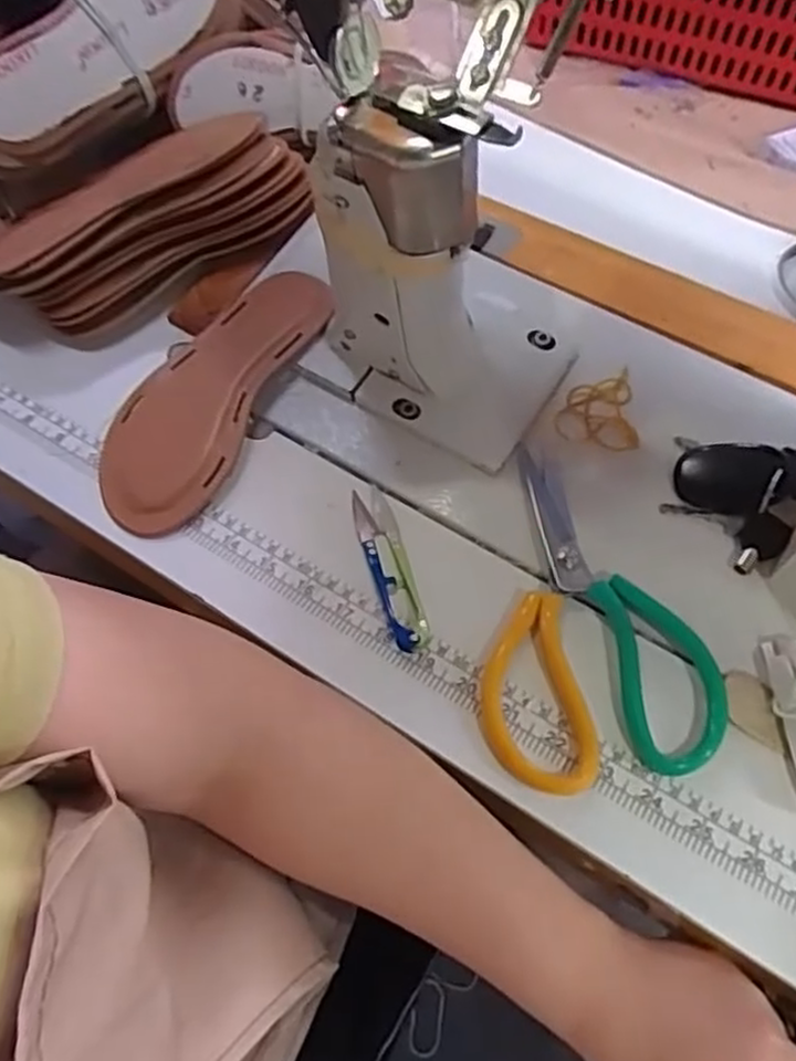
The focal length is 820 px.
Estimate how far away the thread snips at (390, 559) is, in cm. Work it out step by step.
Edge pixels: (357, 493), (410, 653)
Real size ≈ 9.4 cm
Apparent size = √((410 - 357)² + (653 - 493)²) = 169 px
Depth = focal length × real size / apparent size = 820 × 9.4 / 169 = 45.6 cm
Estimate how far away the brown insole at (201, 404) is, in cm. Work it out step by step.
Edge pixels: (294, 271), (127, 530)
Real size ≈ 19.0 cm
Apparent size = √((294 - 127)² + (530 - 271)²) = 308 px
Depth = focal length × real size / apparent size = 820 × 19.0 / 308 = 50.6 cm
